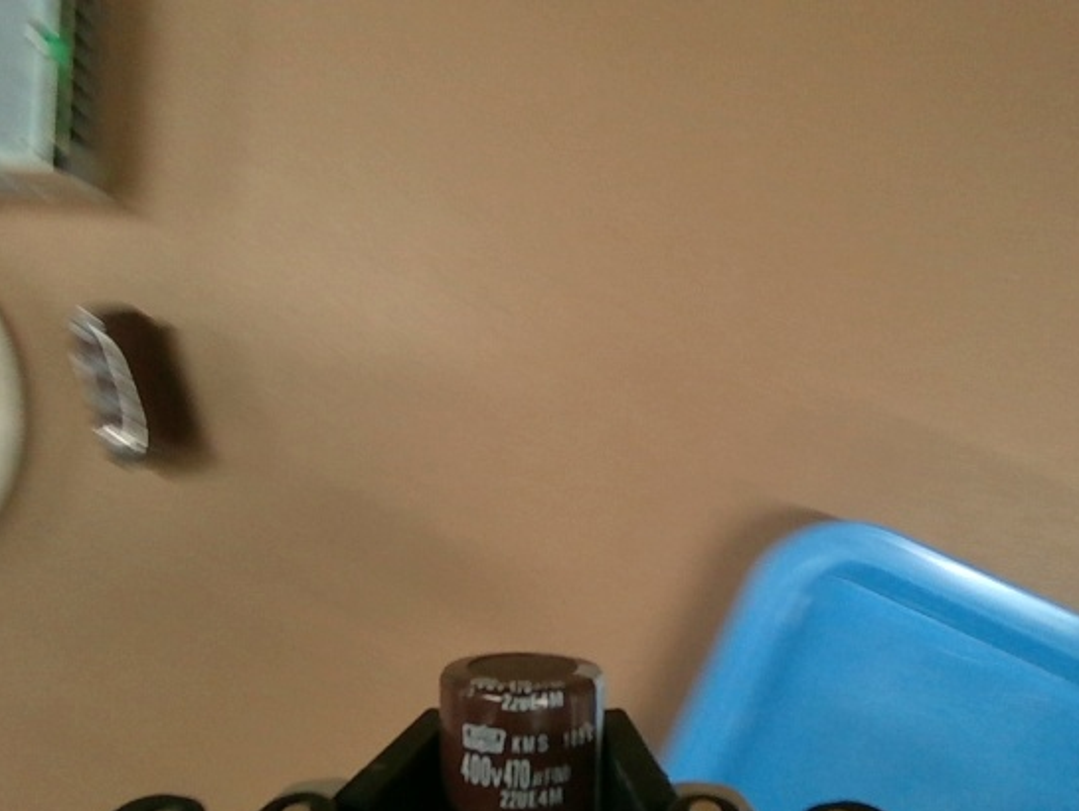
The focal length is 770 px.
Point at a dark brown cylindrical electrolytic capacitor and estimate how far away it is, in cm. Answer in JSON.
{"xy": [518, 792], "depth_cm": 12.1}
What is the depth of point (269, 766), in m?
0.330
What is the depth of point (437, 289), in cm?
31.5
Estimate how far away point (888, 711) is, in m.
0.294
